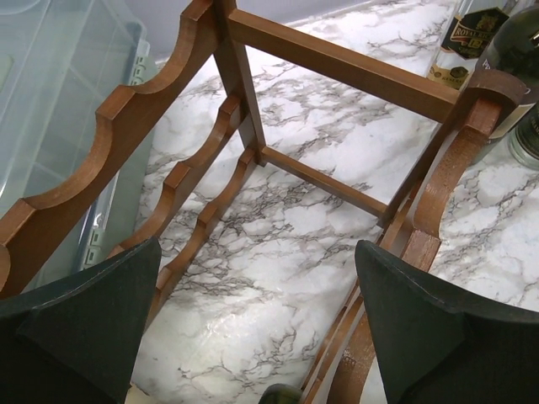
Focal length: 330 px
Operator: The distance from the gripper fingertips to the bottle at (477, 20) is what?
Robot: 37.9 centimetres
